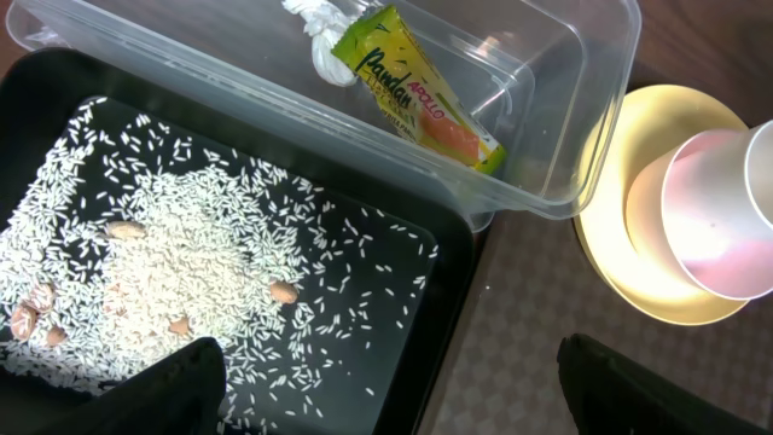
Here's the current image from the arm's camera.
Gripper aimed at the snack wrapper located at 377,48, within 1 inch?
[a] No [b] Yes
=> a
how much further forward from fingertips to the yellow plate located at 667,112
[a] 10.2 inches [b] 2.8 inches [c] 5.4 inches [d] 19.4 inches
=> a
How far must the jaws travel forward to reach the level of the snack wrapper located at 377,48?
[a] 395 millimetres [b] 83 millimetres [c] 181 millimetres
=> c
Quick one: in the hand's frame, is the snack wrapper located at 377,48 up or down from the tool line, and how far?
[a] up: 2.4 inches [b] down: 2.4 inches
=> a
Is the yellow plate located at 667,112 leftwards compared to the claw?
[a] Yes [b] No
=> b
